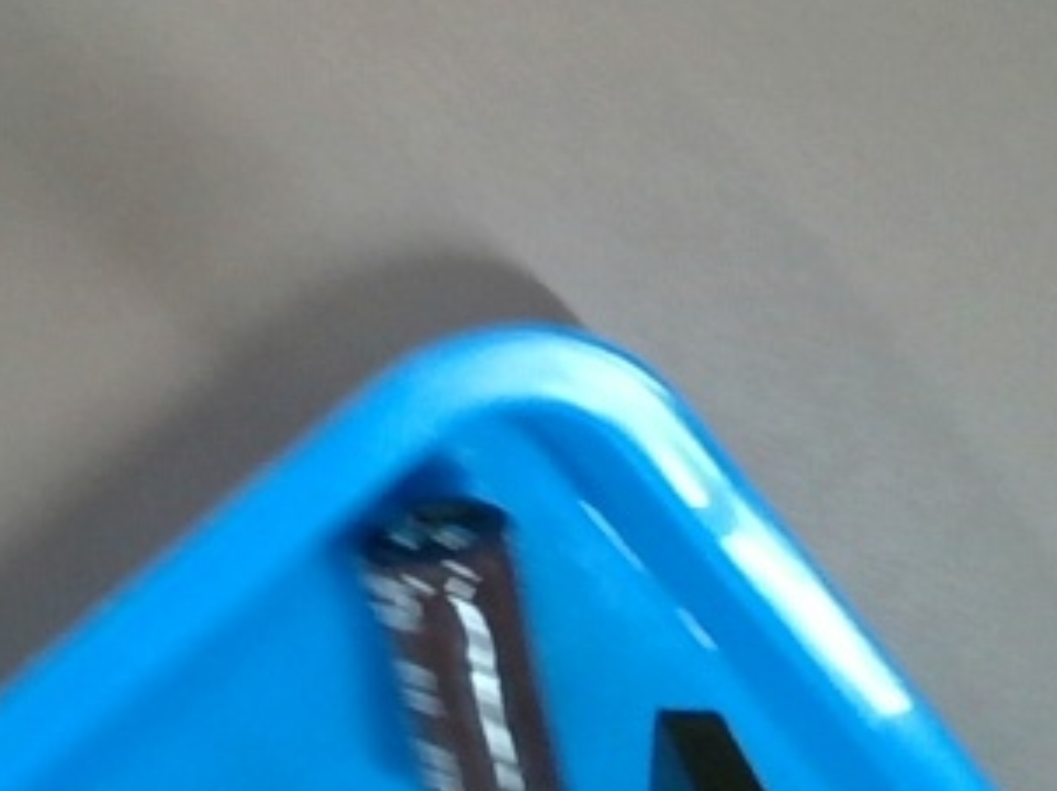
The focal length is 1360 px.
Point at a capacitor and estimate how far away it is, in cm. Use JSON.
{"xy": [460, 680], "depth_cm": 24.0}
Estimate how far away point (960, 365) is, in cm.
27.2
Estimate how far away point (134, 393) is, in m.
0.256
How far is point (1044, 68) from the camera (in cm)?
26.2
